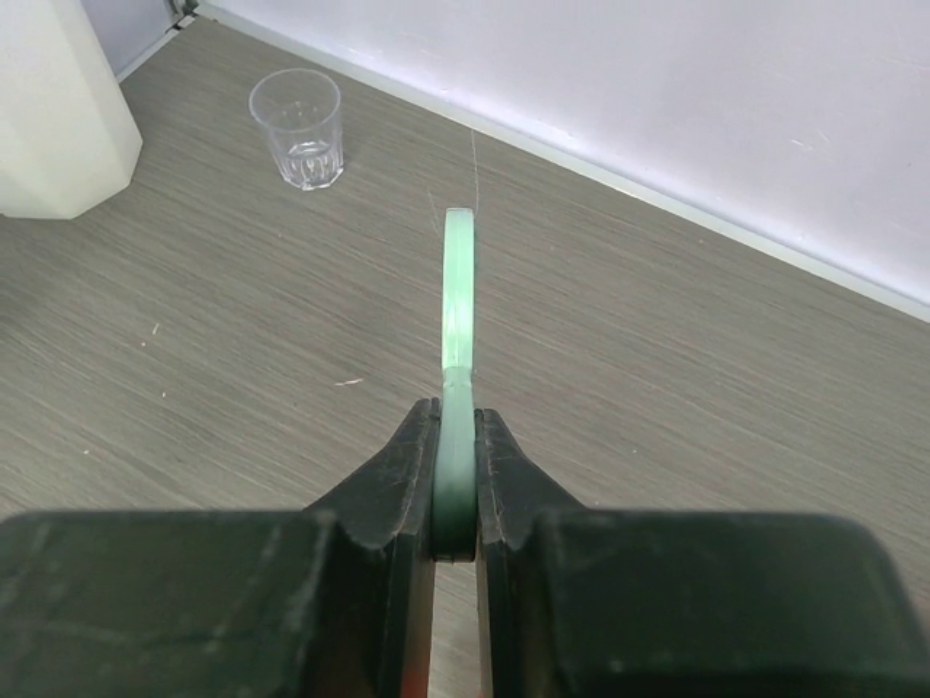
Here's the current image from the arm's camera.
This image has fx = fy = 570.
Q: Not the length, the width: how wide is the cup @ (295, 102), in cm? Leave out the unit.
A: 7.1
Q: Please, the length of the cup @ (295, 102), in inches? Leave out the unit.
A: 4.3
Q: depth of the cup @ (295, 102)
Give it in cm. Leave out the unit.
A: 55.7
